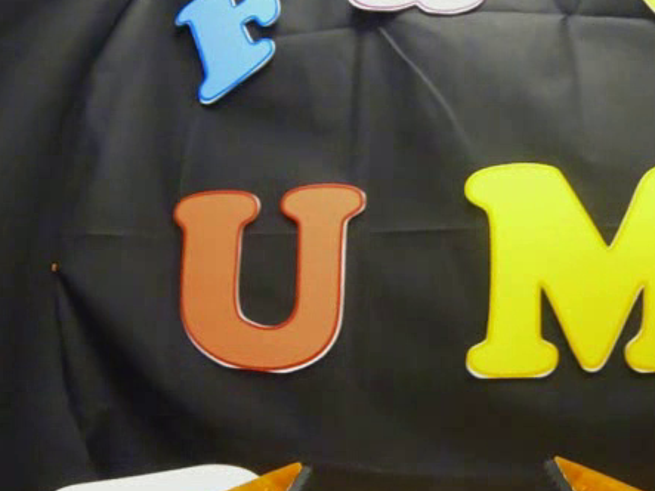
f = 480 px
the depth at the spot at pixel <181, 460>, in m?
0.617 metres
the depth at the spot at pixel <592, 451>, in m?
0.476 metres
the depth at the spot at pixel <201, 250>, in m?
0.645 metres
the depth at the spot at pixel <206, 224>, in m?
0.649 metres
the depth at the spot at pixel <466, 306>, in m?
0.551 metres
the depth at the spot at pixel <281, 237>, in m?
0.623 metres
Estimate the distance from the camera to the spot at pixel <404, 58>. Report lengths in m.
0.622 metres
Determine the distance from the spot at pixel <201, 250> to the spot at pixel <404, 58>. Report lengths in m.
0.415 metres
